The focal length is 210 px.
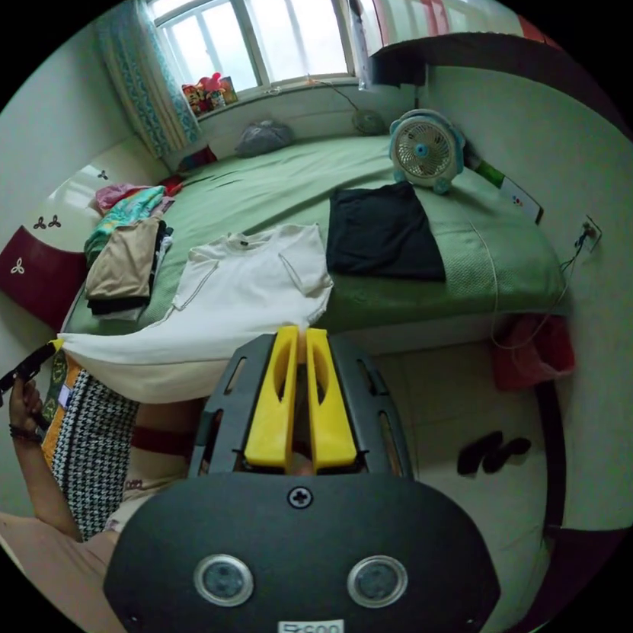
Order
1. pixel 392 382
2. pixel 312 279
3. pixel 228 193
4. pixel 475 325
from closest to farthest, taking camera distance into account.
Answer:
pixel 312 279 → pixel 475 325 → pixel 392 382 → pixel 228 193

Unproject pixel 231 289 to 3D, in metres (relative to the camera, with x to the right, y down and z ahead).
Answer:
(-0.235, -0.080, 0.566)

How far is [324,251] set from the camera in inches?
23.19

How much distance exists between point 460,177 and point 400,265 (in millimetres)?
750

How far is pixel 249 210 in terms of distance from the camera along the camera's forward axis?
815mm

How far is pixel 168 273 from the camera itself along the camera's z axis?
2.268 ft

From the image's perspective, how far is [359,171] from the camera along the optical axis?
2.895 ft

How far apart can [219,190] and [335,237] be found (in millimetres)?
950

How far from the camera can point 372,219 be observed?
2.049ft

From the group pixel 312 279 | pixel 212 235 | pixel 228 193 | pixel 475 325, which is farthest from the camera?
pixel 228 193

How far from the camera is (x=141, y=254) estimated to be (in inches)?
24.96

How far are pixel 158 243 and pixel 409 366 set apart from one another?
120.7 centimetres

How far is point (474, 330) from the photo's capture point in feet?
2.20

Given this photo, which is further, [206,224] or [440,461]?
[206,224]

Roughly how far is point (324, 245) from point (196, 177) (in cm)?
162.9

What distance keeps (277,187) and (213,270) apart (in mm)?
564

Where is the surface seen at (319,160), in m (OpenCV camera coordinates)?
(0.030, -0.929, 1.087)

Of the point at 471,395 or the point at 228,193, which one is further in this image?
the point at 228,193

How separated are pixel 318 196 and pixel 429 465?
3.752ft

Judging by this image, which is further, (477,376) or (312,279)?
(477,376)

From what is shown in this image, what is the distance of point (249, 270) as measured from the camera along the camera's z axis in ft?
1.94

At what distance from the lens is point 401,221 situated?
2.013ft

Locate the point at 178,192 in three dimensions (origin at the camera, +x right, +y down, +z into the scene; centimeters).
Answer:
(-104.6, -99.2, 129.1)
